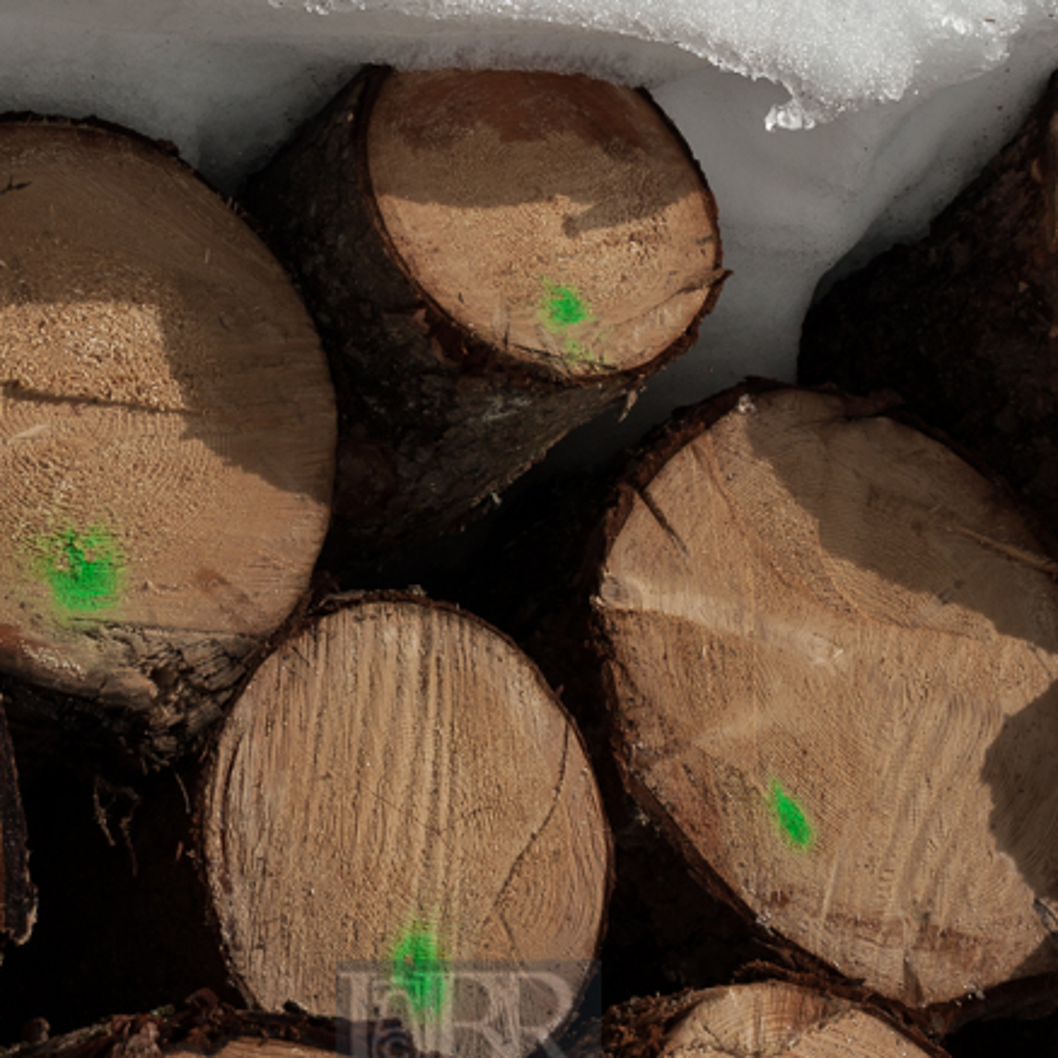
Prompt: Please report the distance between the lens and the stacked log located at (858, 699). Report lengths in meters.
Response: Looks like 0.728 meters.

